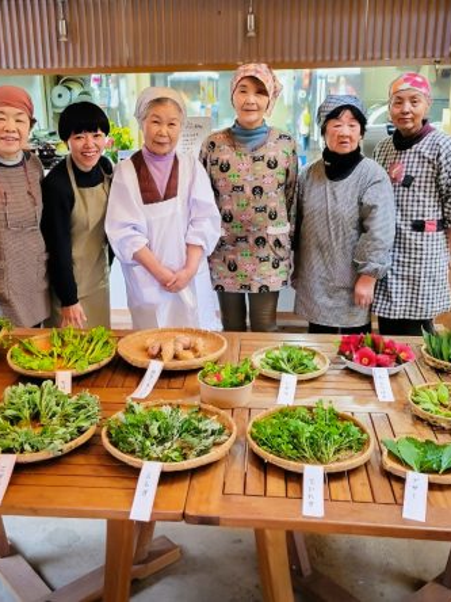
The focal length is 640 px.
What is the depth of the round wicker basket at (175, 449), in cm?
139.4
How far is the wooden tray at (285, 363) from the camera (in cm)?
183.6
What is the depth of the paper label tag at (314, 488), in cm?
126.5
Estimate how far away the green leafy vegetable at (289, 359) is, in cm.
182.1
